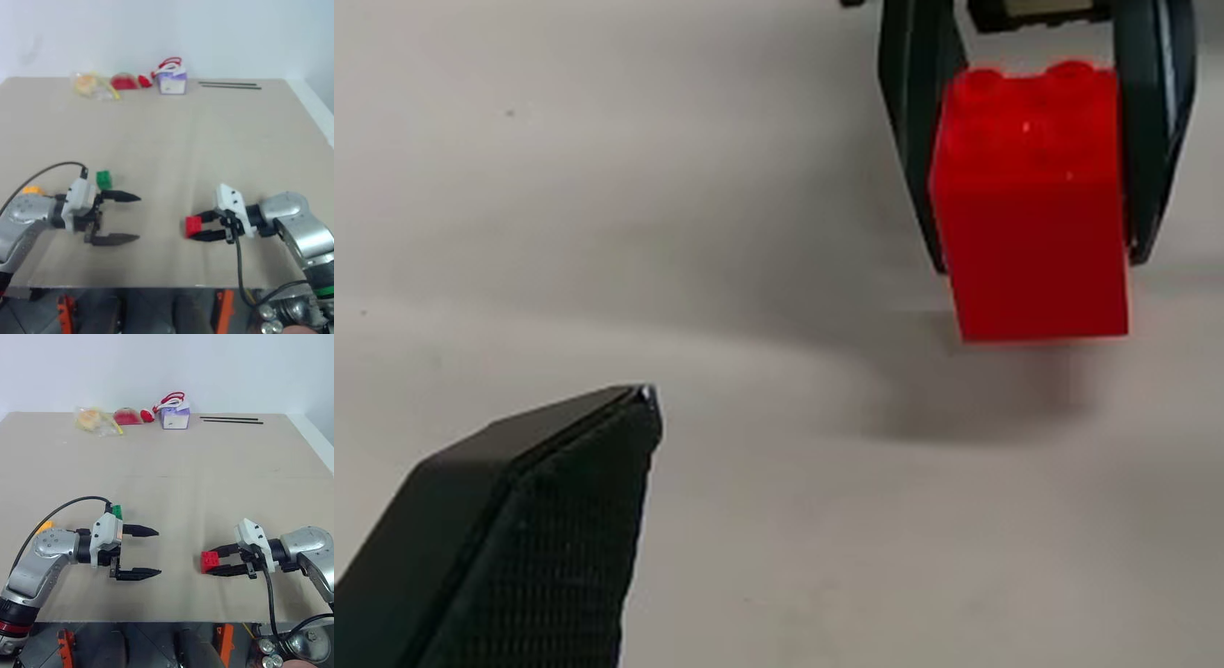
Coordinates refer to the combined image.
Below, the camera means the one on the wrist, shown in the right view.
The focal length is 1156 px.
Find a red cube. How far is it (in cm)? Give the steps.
Position in the image: (1033, 198)
Edges: (1021, 76), (1035, 339)
Size in the image = sqrt((1035 - 1021)^2 + (339 - 76)^2) = 263 px
Physical size: about 4.5 cm
Distance = focal length * physical size / size in the image = 1156 * 4.5 / 263 = 19.8 cm
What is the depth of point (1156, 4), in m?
0.210
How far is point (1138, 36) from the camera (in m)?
0.206
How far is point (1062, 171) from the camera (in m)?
0.183
